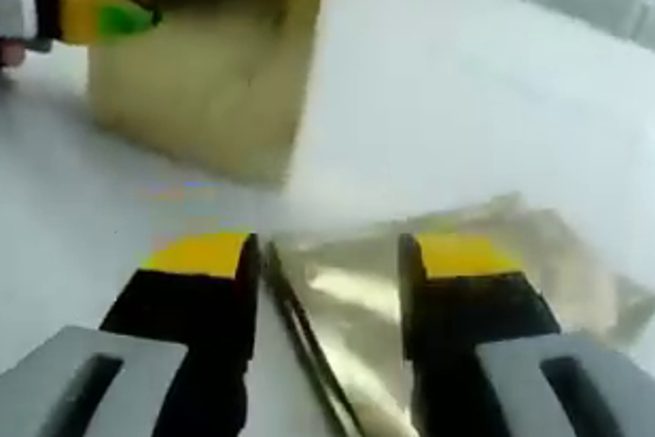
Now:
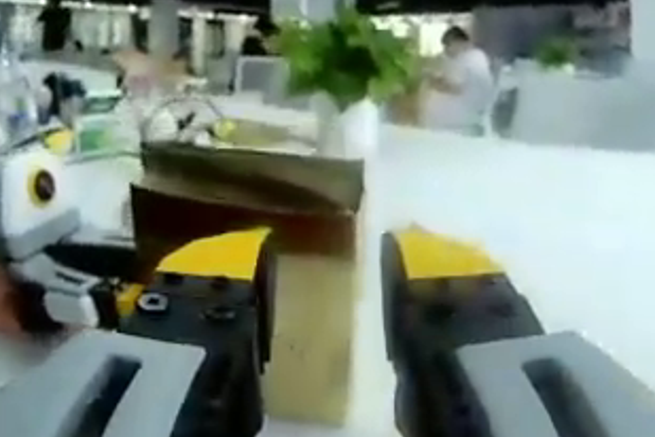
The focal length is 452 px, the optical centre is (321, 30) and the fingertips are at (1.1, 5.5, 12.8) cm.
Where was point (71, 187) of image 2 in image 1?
out of view
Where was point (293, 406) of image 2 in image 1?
[232, 158]
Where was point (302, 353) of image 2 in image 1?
[251, 81]
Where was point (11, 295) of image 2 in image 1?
out of view
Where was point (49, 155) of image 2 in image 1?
out of view
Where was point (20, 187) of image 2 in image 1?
out of view
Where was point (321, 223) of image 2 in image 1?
out of view
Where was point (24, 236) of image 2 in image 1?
out of view
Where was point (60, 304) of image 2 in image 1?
[0, 11]
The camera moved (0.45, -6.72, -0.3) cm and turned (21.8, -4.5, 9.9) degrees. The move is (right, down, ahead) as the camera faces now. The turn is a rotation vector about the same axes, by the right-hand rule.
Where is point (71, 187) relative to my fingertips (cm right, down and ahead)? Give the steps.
In image 1: out of view, so can't triangulate
Depth by eye ≈ 27.9 cm
Right of the camera ≈ -18.4 cm
Down from the camera ≈ 11.5 cm
From the fingertips = (right, down, depth) - fingertips = (-18.4, 11.5, 27.9) - (1.1, 5.5, 12.8) = (-19.5, 6.0, 15.1) cm
Between the fingers? no
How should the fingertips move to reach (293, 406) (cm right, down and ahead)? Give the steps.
In image 1: (232, 158)
Lens distortion: too large to triangulate
Depth by eye ≈ 19.8 cm
Right of the camera ≈ -1.7 cm
Down from the camera ≈ 22.3 cm
From the fingertips = (right, down, depth) - fingertips = (-1.7, 22.3, 19.8) - (1.1, 5.5, 12.8) = (-2.8, 16.8, 7.0) cm
Between the fingers? no
